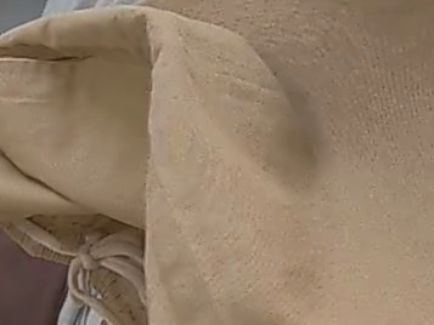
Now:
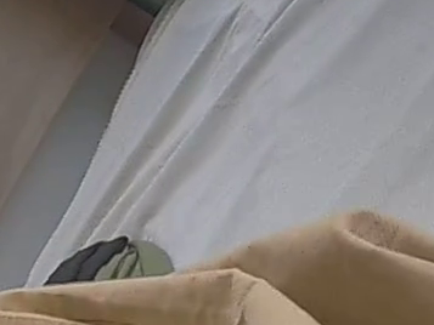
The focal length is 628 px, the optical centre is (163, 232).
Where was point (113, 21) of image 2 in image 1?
out of view
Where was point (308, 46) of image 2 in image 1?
out of view
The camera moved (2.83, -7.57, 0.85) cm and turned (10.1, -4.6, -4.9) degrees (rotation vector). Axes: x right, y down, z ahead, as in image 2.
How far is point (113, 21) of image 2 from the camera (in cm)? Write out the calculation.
Match in image 1: out of view, so can't triangulate
Estimated depth ~ 137.3 cm
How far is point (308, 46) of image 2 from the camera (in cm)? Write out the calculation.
Match in image 1: out of view, so can't triangulate
Estimated depth ~ 54.4 cm
